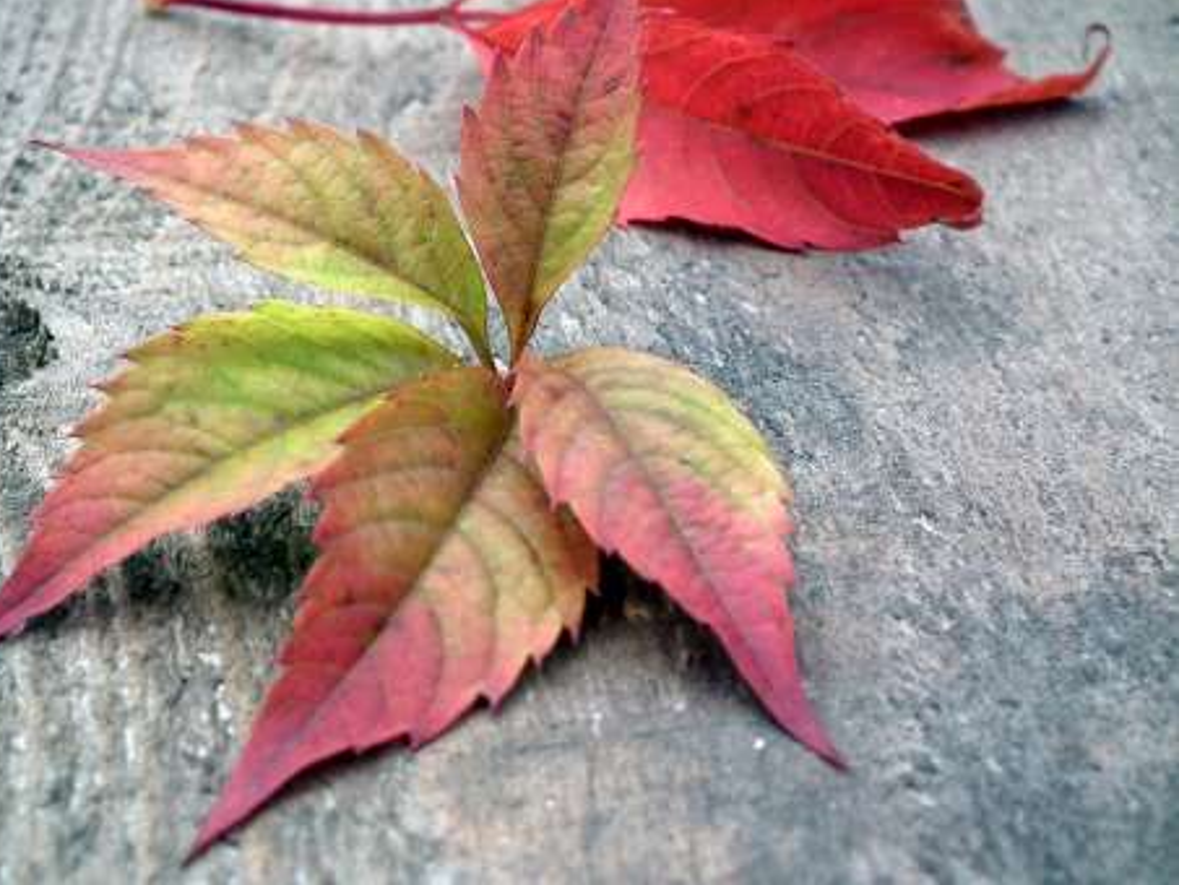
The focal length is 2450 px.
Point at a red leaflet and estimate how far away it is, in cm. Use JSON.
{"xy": [818, 11], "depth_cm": 31.3}
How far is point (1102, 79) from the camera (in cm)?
32.9
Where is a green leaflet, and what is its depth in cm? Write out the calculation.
Pixel: (321, 212)
Edges: (66, 149), (482, 279)
Size in the image = √((482 - 66)² + (279 - 149)²) = 436 px
Actual size ≈ 4.5 cm
Distance from the camera = focal length · actual size / size in the image = 2450 · 4.5 / 436 = 25.3 cm
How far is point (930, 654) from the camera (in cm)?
23.8
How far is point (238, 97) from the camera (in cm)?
32.2
